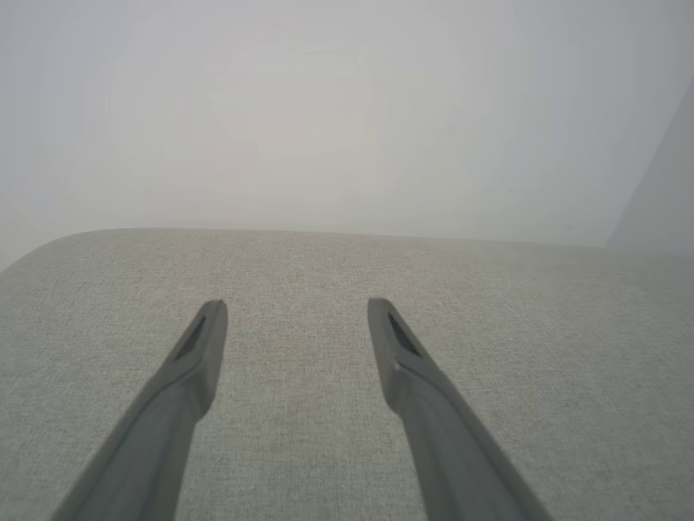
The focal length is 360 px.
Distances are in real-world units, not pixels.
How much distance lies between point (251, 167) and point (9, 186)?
0.449 m

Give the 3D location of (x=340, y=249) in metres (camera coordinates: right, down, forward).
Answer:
(-0.007, -0.014, 0.425)

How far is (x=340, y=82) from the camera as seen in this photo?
557mm

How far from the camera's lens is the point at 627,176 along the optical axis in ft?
2.375

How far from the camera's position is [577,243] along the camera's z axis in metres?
0.792

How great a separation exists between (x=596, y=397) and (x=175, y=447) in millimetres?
296

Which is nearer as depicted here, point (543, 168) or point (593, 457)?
point (593, 457)

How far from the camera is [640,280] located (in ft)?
1.416

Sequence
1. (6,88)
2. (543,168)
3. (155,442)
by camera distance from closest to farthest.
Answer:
(155,442) → (6,88) → (543,168)

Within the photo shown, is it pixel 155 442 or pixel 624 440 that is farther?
pixel 624 440

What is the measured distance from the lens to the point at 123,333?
27.0 centimetres

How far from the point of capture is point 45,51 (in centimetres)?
46.4

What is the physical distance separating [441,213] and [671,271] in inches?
13.36

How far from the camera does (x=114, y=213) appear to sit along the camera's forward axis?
61.6 centimetres

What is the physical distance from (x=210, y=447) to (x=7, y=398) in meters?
0.149

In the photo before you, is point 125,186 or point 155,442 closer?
point 155,442

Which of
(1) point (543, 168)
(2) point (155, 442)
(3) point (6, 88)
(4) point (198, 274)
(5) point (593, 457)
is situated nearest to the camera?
(2) point (155, 442)

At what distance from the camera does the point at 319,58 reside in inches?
21.00

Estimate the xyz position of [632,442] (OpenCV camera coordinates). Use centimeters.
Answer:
(18.1, 11.6, 24.3)

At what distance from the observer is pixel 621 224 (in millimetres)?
783

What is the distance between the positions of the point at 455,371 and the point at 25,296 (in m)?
0.393

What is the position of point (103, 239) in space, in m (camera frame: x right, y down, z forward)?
(-0.308, -0.026, 0.418)

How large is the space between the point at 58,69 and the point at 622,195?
103.3 cm
